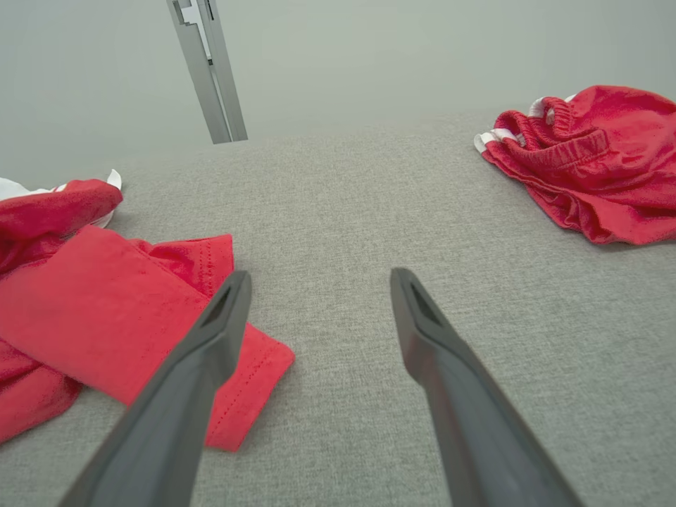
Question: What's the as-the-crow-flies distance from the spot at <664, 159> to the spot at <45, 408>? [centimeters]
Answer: Around 40.0 cm

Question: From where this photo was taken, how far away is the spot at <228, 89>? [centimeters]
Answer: Around 65.0 cm

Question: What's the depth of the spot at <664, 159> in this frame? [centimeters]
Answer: Around 24.5 cm

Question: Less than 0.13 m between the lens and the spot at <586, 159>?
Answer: No

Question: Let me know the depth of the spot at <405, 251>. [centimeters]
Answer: Around 23.3 cm

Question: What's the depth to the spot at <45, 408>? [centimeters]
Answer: Around 15.5 cm

